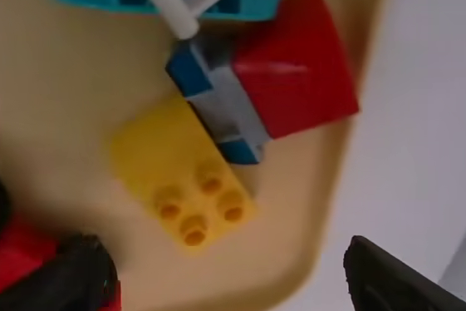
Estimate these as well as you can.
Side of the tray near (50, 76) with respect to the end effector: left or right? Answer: left
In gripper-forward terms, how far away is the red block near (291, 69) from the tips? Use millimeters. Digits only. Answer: 22
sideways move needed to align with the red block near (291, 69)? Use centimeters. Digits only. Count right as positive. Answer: +1.9
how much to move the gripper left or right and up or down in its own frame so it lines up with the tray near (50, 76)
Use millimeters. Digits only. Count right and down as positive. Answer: -53, -46
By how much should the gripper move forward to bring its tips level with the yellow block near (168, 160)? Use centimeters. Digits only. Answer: 2.3
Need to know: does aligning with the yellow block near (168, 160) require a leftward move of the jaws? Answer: yes
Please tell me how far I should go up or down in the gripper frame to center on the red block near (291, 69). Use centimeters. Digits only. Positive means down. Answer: -4.9
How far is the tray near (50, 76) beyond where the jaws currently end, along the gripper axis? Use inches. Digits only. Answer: 1.1
